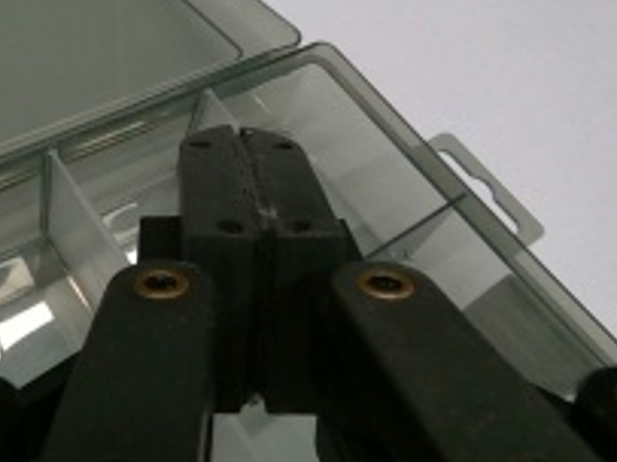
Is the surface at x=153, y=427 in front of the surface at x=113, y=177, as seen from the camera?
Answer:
Yes.
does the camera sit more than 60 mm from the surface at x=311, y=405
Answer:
Yes.
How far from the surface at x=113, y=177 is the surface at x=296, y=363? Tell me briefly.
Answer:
Roughly 132 mm in a straight line.
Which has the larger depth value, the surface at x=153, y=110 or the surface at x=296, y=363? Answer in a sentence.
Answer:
I think the surface at x=153, y=110.
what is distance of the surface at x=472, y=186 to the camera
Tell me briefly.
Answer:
215 mm, roughly.
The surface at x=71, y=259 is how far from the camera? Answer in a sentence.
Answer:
It's roughly 176 mm from the lens.
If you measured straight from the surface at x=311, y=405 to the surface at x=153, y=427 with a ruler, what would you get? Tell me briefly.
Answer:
~36 mm
